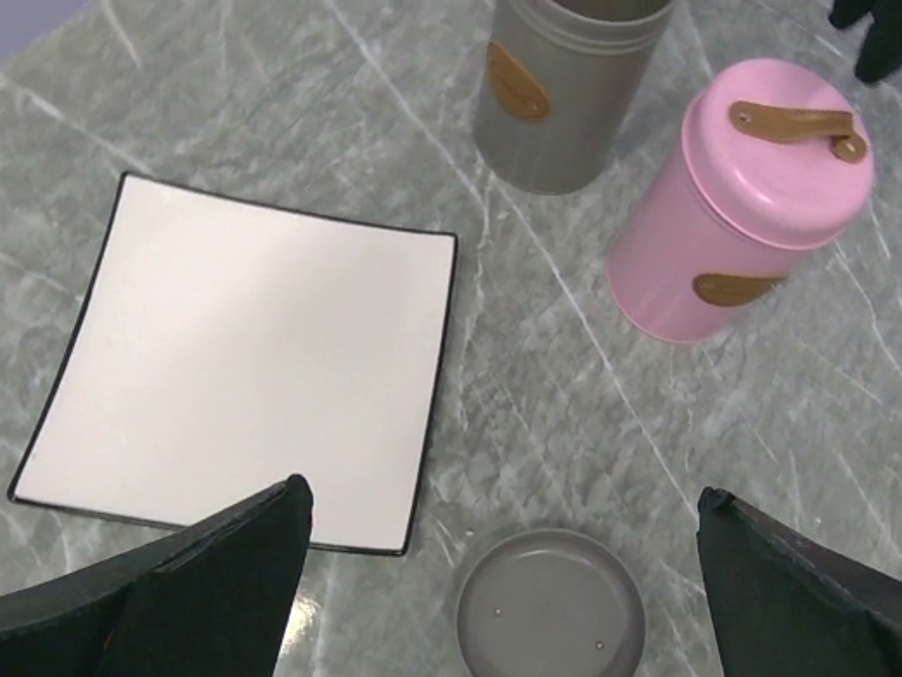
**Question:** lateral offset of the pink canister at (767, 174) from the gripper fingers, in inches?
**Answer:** right by 4.9 in

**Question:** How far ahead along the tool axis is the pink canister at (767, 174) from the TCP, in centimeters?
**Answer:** around 23.5 cm

